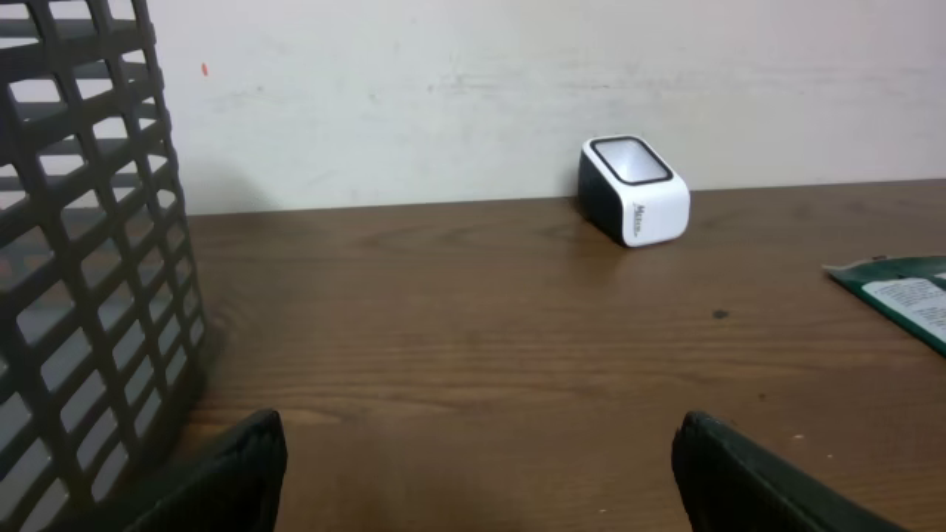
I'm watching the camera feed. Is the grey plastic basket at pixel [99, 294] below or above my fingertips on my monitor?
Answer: above
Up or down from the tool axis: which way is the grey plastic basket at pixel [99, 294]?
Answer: down
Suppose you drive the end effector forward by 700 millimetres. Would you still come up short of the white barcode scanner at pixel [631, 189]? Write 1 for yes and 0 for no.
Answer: 0
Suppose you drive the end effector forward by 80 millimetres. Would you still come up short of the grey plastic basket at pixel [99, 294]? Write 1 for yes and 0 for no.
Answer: 1
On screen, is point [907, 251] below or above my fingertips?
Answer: above
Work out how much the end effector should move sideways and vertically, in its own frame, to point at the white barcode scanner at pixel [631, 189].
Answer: right 16 centimetres, then down 7 centimetres
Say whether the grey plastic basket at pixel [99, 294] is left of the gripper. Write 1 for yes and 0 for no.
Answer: 1
